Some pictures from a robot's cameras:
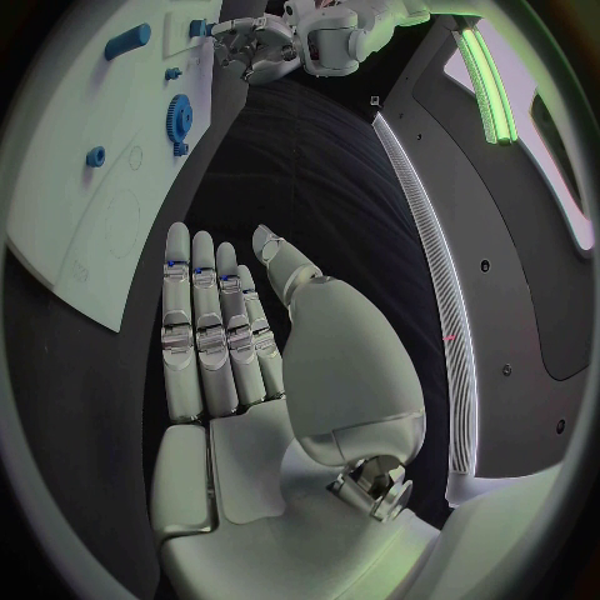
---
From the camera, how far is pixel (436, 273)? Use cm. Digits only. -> 141.7
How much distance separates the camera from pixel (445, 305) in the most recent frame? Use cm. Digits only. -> 129.5
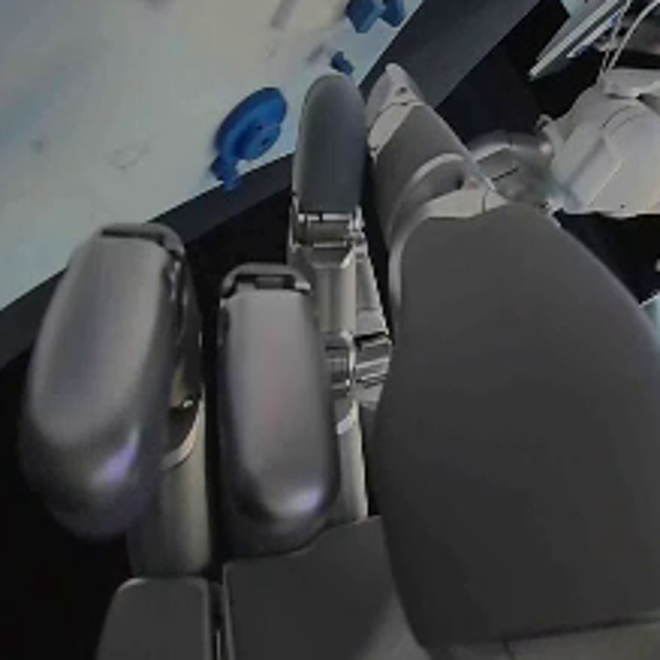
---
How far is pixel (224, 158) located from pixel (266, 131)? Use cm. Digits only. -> 3.7
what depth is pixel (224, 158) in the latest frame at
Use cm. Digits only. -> 29.4
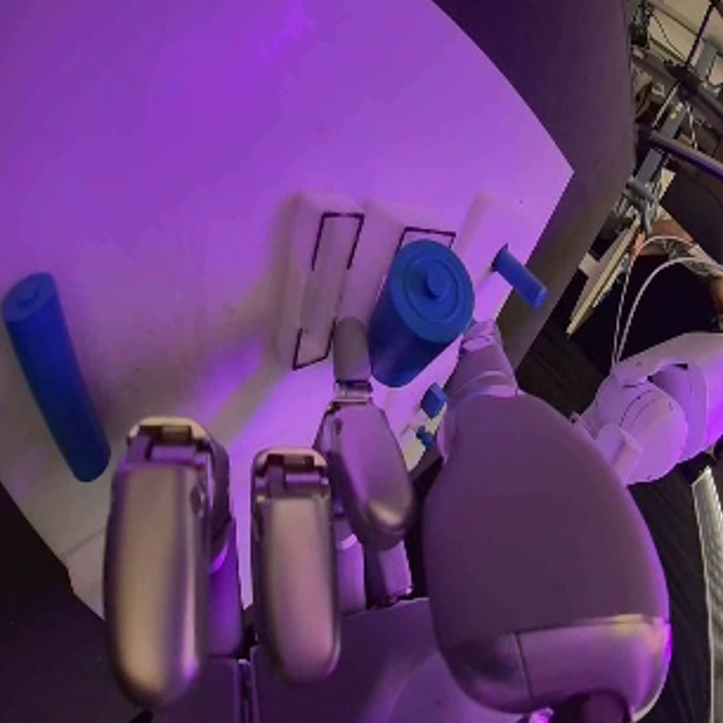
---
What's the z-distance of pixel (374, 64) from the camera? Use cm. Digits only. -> 9.0
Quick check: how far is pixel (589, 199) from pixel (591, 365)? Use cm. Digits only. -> 229.2
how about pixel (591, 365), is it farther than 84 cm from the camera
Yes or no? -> yes
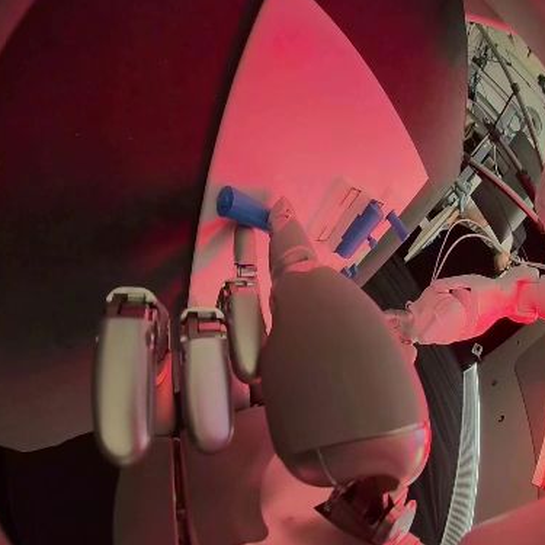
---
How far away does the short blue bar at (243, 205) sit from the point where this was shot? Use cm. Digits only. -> 10.9
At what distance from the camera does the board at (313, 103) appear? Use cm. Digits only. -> 9.5
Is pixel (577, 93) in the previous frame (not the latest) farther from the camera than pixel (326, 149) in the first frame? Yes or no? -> no
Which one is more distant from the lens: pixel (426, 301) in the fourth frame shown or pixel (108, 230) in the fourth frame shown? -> pixel (426, 301) in the fourth frame shown
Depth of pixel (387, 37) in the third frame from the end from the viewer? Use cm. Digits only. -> 32.7
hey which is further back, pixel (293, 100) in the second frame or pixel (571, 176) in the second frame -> pixel (293, 100) in the second frame
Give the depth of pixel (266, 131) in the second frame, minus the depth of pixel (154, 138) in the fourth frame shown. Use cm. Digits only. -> 21.5
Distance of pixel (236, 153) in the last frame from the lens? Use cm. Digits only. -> 9.4
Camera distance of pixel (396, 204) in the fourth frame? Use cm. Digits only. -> 26.7
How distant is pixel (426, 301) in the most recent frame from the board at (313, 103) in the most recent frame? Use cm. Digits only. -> 38.7
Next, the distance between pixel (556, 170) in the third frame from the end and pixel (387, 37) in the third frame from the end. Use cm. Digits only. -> 18.2
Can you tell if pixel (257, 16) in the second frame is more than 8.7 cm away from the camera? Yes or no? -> yes
